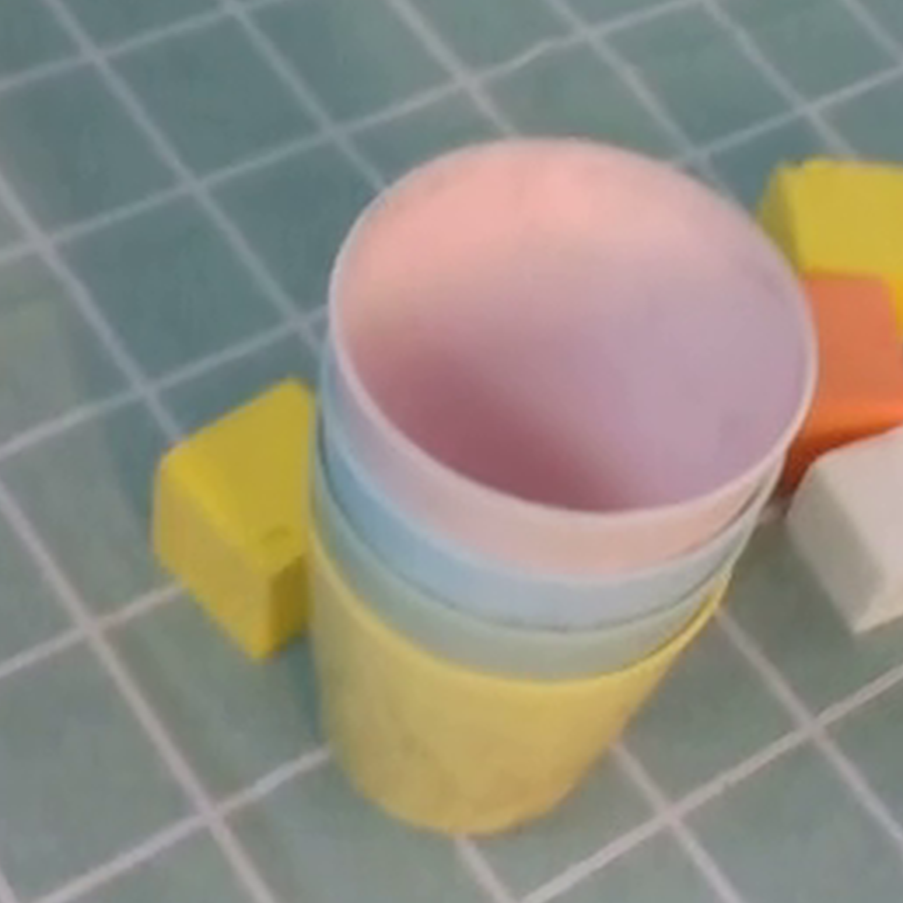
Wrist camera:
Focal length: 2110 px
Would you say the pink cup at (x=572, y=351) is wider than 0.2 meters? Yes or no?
no
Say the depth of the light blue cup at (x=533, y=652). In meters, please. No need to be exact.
Estimated at 0.35 meters.
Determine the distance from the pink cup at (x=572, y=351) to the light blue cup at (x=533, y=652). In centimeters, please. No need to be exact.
Straight line: 6 centimeters.
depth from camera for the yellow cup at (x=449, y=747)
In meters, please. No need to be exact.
Estimated at 0.38 meters.
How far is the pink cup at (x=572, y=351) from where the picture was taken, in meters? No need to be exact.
0.38 meters or so.
